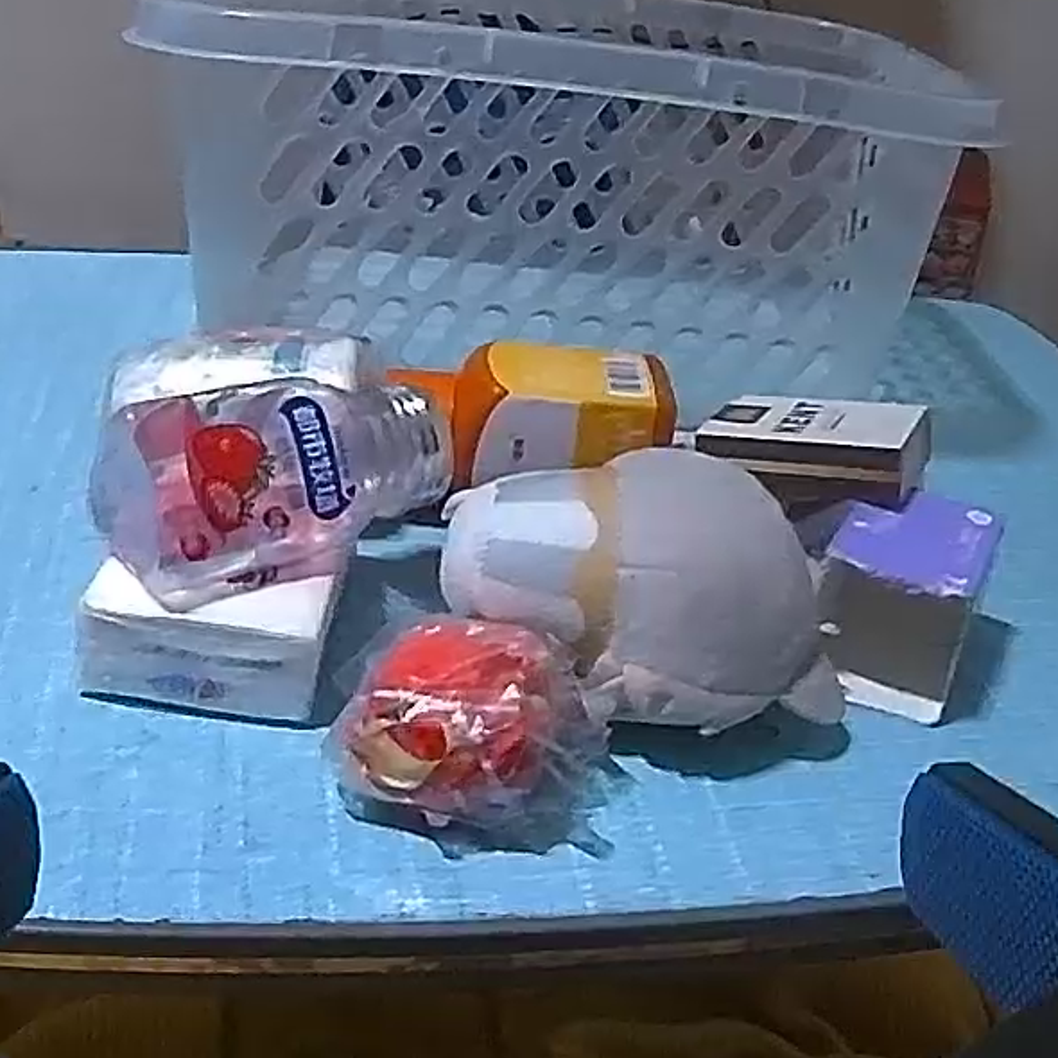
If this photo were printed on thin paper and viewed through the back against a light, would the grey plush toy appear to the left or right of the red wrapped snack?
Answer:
Left
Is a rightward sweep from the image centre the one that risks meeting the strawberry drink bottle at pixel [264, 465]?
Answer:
No
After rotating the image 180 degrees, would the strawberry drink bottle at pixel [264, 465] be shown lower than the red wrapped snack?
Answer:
Yes
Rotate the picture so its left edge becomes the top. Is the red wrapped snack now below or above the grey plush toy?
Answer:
Above
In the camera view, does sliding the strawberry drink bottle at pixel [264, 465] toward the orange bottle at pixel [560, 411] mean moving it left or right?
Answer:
Right
